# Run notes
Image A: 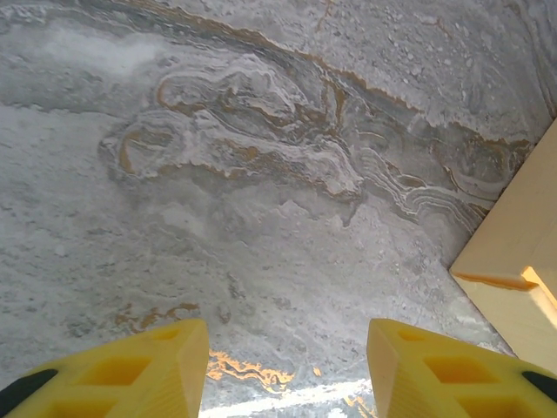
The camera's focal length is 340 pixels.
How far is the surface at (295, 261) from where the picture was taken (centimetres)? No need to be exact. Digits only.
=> 14
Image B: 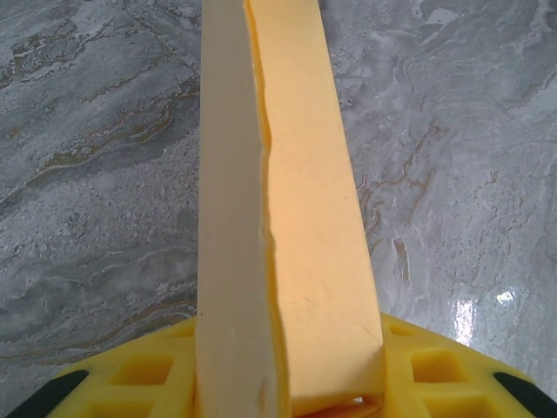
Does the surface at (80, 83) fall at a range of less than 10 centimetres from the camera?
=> No.
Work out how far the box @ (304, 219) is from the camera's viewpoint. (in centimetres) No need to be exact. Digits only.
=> 7
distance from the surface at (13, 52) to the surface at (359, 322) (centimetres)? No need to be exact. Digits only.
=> 31
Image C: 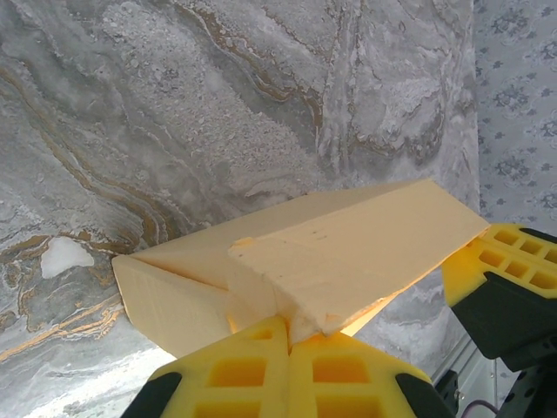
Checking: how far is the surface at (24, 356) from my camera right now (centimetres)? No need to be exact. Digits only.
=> 15
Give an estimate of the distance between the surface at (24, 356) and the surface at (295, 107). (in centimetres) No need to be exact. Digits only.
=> 22
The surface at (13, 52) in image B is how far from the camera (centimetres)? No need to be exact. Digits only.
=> 25
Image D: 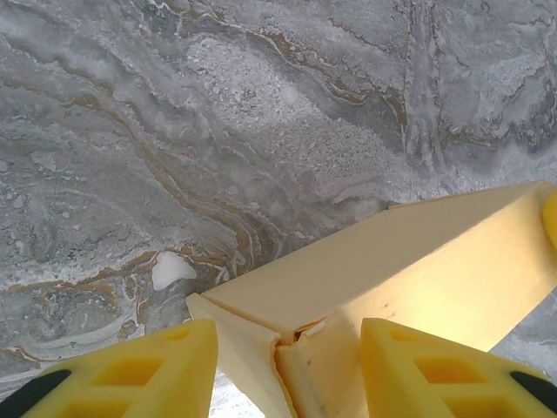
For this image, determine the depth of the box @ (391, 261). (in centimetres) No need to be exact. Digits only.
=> 12
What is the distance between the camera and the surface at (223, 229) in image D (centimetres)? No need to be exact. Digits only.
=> 19
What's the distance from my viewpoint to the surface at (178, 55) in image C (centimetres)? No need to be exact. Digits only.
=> 19
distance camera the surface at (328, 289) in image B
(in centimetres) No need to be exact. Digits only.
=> 7
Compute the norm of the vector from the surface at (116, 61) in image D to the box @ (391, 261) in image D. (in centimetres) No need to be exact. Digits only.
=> 16
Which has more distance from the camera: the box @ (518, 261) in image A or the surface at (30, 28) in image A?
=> box @ (518, 261) in image A
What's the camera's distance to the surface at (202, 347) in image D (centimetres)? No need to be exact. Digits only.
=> 8
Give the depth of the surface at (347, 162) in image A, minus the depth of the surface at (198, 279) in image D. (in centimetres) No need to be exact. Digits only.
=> -3
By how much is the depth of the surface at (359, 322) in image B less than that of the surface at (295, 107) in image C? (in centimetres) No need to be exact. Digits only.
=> 19
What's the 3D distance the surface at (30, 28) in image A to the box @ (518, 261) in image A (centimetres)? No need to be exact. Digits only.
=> 20
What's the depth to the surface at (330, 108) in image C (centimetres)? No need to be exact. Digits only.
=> 29
